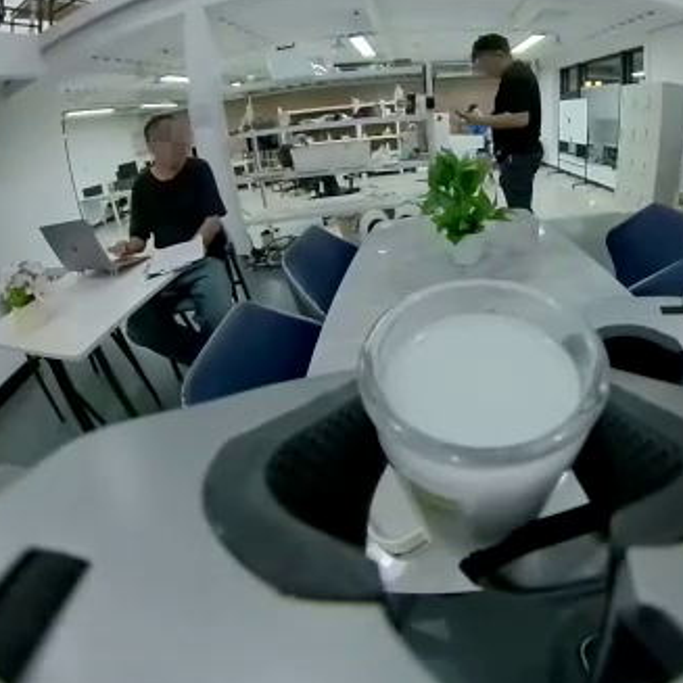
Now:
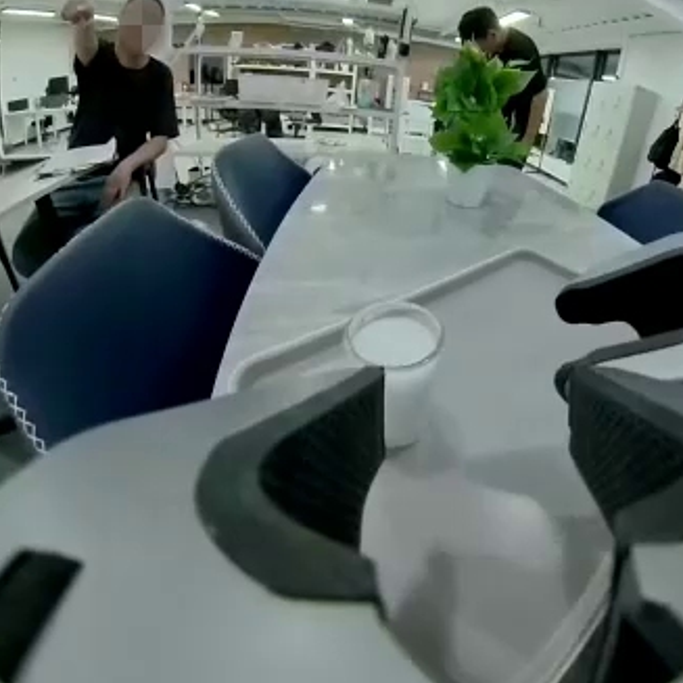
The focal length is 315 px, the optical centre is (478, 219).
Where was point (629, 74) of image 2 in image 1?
[655, 70]
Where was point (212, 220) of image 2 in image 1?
[285, 287]
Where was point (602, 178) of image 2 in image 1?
[647, 180]
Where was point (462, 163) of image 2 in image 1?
[455, 237]
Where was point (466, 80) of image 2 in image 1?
[443, 175]
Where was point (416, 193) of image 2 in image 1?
[430, 258]
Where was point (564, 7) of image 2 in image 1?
[577, 19]
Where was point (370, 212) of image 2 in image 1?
[395, 280]
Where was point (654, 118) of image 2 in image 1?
out of view
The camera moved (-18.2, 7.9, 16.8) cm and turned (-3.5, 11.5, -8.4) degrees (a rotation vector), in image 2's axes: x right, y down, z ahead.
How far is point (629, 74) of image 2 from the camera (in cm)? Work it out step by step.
Same point in image 1: (655, 70)
Lens distortion: too large to triangulate
Estimated depth ≈ 420.8 cm
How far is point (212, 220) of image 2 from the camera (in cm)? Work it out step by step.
Same point in image 1: (285, 287)
Lens distortion: too large to triangulate
Estimated depth ≈ 188.0 cm
